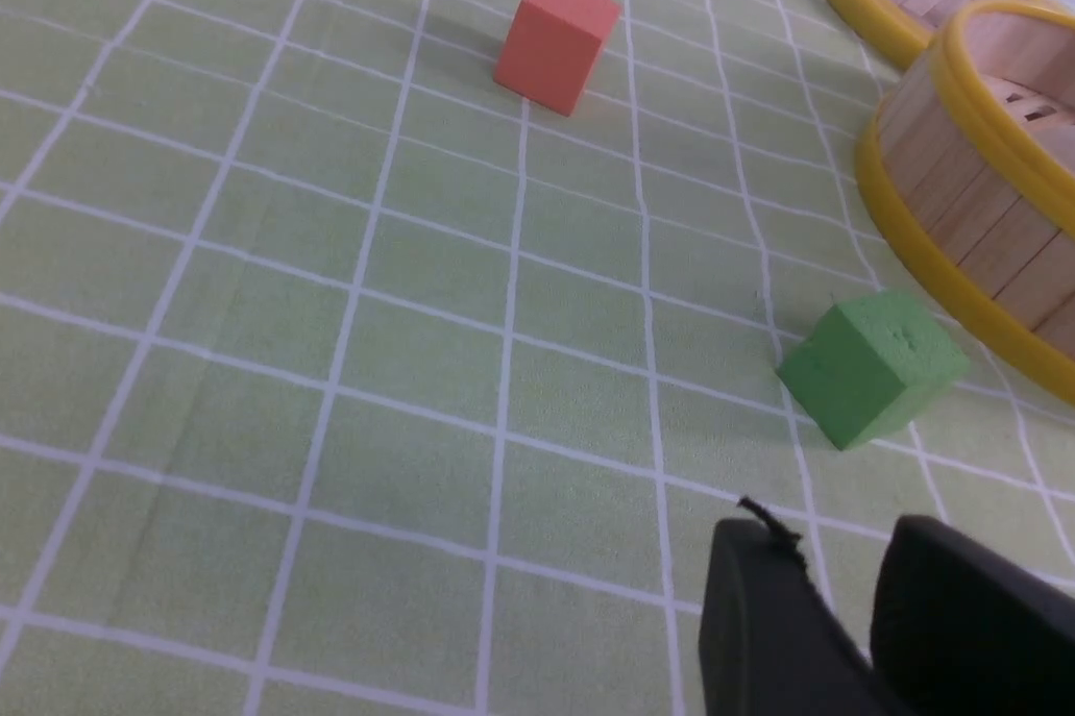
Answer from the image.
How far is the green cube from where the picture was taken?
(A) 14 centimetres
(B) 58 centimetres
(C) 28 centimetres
C
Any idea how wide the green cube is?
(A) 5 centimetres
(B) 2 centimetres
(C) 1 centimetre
A
